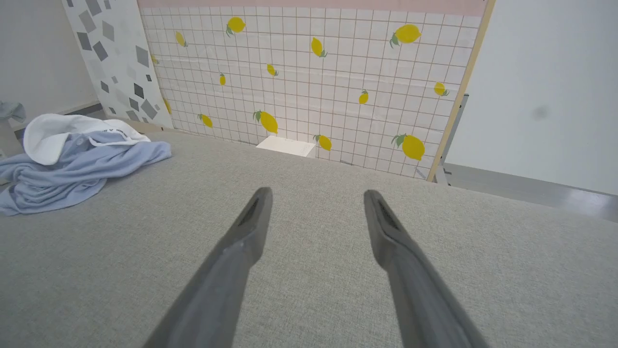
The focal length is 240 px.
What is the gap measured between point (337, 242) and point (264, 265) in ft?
0.281

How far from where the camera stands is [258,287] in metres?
0.228

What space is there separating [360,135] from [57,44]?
6.309ft

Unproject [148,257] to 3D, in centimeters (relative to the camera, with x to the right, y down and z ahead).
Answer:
(-17.5, 9.2, 25.4)

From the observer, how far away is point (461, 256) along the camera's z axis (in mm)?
265

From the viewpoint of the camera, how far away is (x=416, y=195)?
37.1cm

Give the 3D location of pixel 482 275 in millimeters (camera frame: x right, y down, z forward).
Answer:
(182, 108, 245)

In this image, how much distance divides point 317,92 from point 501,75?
0.644 metres

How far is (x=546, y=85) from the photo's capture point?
2.541ft

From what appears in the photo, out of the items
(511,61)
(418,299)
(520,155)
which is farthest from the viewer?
(520,155)

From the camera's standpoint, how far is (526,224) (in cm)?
32.1

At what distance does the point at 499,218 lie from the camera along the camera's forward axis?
331mm

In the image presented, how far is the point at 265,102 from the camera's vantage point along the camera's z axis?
983 millimetres

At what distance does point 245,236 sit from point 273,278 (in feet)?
0.565

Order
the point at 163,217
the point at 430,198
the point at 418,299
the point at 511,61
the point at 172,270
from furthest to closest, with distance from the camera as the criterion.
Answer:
the point at 511,61
the point at 430,198
the point at 163,217
the point at 172,270
the point at 418,299

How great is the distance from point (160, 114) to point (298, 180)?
118.4 cm

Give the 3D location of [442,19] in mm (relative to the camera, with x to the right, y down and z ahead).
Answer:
(375, -434, 656)

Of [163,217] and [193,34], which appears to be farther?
[193,34]

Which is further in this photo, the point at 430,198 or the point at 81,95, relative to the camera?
the point at 81,95

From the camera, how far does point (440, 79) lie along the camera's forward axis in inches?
28.80

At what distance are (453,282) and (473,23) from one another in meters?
0.726

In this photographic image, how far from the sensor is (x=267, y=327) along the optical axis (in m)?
0.200

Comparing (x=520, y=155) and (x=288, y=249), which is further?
(x=520, y=155)
